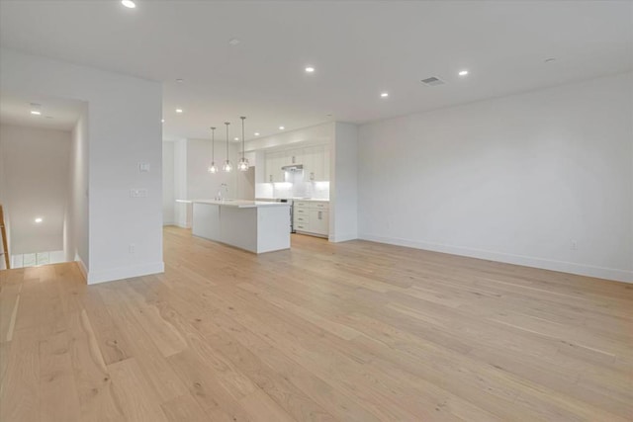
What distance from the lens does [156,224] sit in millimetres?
4320

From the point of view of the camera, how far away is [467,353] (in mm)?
2307

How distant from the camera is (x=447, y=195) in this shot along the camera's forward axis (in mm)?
5848

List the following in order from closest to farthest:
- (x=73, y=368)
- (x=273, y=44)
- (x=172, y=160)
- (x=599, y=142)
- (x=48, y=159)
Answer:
(x=73, y=368) → (x=273, y=44) → (x=599, y=142) → (x=48, y=159) → (x=172, y=160)

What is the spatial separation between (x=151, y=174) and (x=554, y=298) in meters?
5.29

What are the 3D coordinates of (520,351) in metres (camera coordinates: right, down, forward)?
(1.57, 1.08, 2.34)

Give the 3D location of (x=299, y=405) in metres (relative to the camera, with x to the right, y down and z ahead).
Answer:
(-0.10, 1.11, 1.72)

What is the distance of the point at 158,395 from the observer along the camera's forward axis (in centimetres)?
179

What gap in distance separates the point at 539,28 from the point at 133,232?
5.21 metres

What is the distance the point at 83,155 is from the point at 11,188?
390cm

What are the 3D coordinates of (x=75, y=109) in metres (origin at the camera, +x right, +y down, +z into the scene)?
(-3.47, -1.47, 4.37)

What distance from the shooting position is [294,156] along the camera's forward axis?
8742mm

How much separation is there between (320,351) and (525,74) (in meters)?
4.37

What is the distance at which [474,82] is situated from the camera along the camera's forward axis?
14.3 feet

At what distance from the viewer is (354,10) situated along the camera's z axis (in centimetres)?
260

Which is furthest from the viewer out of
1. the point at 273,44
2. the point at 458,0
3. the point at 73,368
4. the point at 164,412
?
the point at 273,44

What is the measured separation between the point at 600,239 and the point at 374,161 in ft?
13.5

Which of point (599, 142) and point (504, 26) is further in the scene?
point (599, 142)

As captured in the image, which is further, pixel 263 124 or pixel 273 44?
pixel 263 124

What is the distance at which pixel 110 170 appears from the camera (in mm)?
3922

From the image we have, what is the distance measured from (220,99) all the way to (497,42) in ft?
13.2

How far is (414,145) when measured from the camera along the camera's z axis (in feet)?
20.6
